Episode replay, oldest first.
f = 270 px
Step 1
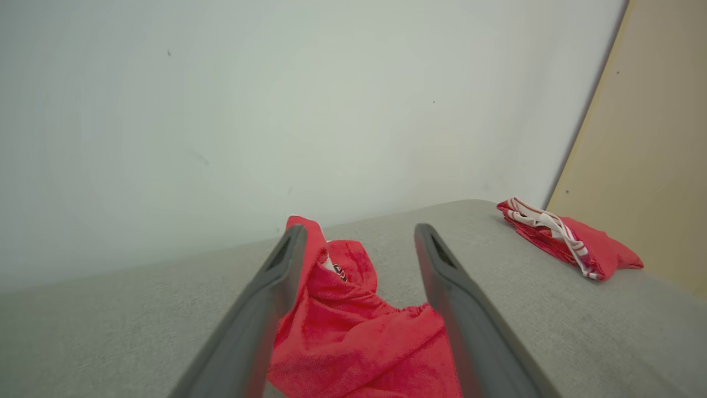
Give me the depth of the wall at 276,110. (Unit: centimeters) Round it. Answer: 51 centimetres
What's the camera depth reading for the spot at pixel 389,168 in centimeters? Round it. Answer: 71 centimetres
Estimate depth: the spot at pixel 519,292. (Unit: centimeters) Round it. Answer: 32 centimetres
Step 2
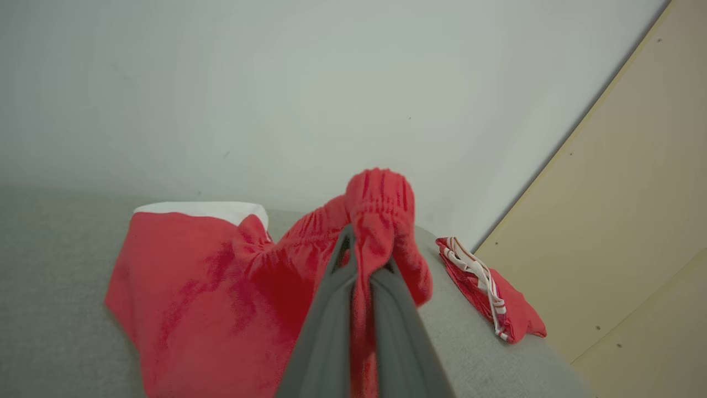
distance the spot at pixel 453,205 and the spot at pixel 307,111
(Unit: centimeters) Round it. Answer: 66 centimetres
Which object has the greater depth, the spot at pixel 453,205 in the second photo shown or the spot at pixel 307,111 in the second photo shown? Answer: The spot at pixel 453,205 in the second photo shown
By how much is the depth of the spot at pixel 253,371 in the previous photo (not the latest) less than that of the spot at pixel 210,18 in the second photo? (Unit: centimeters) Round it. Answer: 32 centimetres
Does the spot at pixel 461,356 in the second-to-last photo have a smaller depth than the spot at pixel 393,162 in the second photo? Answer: Yep
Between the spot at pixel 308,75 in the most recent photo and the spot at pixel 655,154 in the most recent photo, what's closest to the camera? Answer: The spot at pixel 308,75 in the most recent photo
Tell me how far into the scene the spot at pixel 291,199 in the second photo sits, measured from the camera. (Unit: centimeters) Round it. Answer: 64 centimetres
